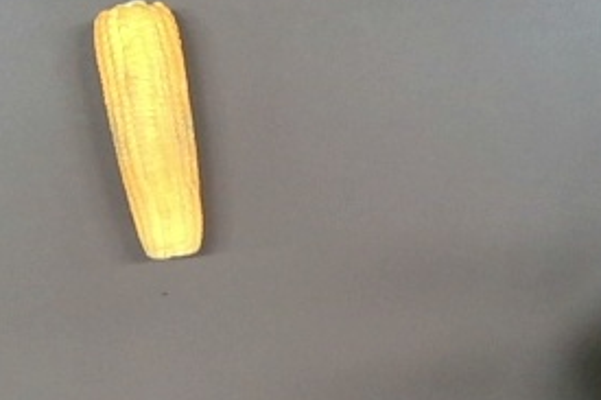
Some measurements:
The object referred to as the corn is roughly 6 in long.
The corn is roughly 2 in across.
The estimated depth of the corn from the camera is 19 in.
